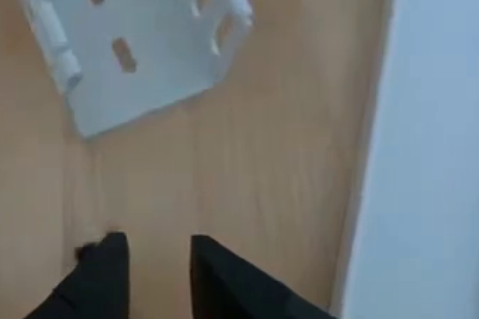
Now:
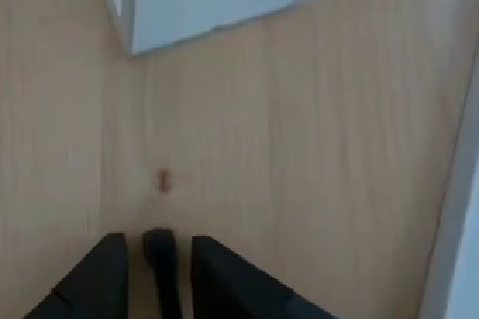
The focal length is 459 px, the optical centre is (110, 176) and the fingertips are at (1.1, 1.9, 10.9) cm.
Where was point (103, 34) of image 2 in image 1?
[61, 120]
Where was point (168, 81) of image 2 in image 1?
[113, 156]
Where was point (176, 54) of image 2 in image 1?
[119, 134]
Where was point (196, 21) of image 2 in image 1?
[132, 107]
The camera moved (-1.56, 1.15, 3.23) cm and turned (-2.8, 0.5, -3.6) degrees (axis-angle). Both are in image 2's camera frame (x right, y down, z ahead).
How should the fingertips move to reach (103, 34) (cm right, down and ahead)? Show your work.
Same point in image 1: (61, 120)
Lens distortion: small
Corrected for the turn = (61, 120) rotated by (2.8, -0.5, 3.6) degrees = (61, 94)
Shift in y = 94 − 34 = 60 px
Pixels from centre = 94 − 176 = -82 px
Depth = (focal length × move down − pixels from centre × move ahead) ÷ shift = (459 × 1.15 − (-82) × 3.23) ÷ 60 = (527.85 − (-264.86)) ÷ 60 = 792.71 ÷ 60 = 13.2 cm
Right of the camera = (x − centre x) × depth ÷ focal length = (103 − 110) × 13.2 ÷ 459 = -0.2 cm
Down from the camera = (y − centre y) × depth ÷ focal length = (34 − 176) × 13.2 ÷ 459 = -4.1 cm
From the fingertips = (right, down, depth) − fingertips = (-0.2, -4.1, 13.2) − (1.1, 1.9, 10.9) = (-1.3, -6.0, 2.3) cm
Between the fingers? no
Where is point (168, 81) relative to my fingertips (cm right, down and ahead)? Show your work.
Same point in image 1: (113, 156)
Lens distortion: small
Corrected for the turn = (113, 156) rotated by (2.8, -0.5, 3.6) degrees = (111, 134)
Shift in x = 111 − 168 = -57 px
Pixels from centre = 111 − 110 = 1 px
Depth = (focal length × move right − pixels from centre × move ahead) ÷ shift = (459 × (-1.56) − 1 × 3.23) ÷ (-57) = (-716.04 − 3.23) ÷ (-57) = -719.27 ÷ (-57) = 12.6 cm
Right of the camera = (x − centre x) × depth ÷ focal length = (168 − 110) × 12.6 ÷ 459 = 1.6 cm
Down from the camera = (y − centre y) × depth ÷ focal length = (81 − 176) × 12.6 ÷ 459 = -2.6 cm
From the fingertips = (right, down, depth) − fingertips = (1.6, -2.6, 12.6) − (1.1, 1.9, 10.9) = (0.5, -4.5, 1.7) cm
Between the fingers? no
